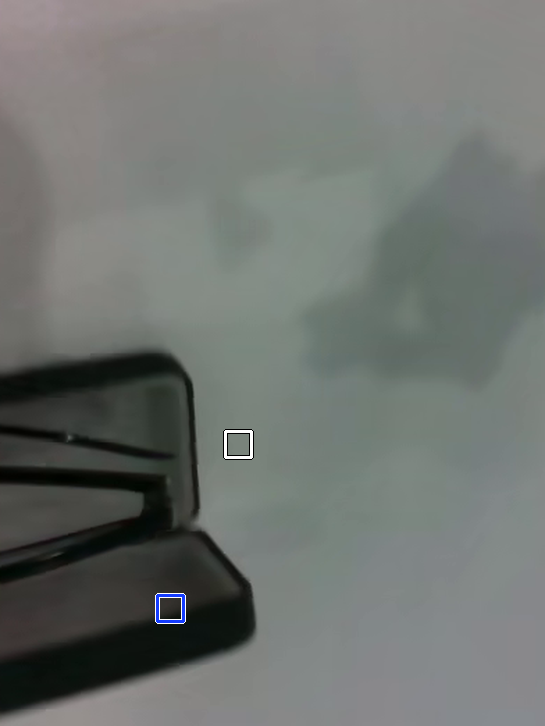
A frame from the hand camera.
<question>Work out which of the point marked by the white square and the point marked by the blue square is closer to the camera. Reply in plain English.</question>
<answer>The point marked by the blue square, I think.</answer>
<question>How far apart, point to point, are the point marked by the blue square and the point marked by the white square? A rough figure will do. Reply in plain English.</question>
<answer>Around 0.08 m, point to point.</answer>
